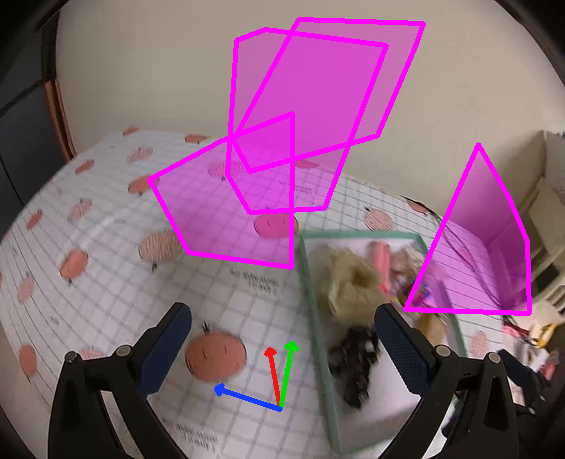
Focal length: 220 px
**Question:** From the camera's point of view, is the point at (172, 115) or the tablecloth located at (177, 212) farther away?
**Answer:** the point at (172, 115)

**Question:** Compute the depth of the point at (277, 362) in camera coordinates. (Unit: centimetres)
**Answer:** around 21.9 centimetres

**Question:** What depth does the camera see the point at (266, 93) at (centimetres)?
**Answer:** around 43.1 centimetres

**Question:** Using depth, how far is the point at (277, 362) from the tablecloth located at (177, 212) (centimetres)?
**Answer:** around 27.8 centimetres

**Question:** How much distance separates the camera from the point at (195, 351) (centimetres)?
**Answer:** around 21.3 centimetres

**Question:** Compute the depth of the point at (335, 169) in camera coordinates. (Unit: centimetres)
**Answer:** around 46.9 centimetres

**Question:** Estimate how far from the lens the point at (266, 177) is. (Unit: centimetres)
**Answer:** around 41.7 centimetres

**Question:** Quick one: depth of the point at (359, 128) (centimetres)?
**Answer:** around 43.4 centimetres

